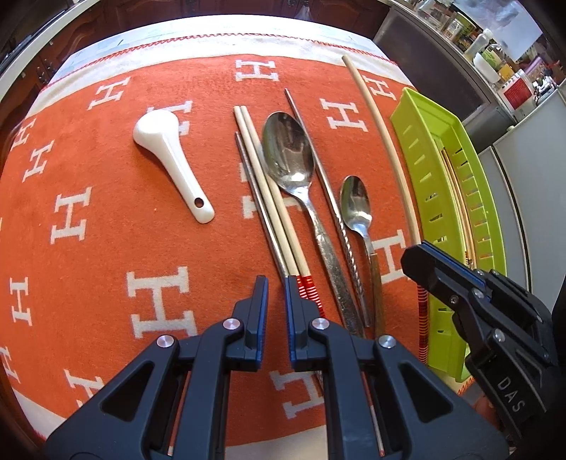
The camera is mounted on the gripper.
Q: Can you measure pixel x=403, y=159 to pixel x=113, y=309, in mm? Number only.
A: 296
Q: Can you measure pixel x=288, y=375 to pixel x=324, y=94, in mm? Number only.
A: 264
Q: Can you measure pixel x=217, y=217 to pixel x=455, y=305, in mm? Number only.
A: 152
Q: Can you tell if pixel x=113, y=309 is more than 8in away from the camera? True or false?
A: false
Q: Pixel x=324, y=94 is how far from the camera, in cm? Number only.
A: 20.7
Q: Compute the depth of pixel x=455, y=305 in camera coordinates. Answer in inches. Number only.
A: 2.8
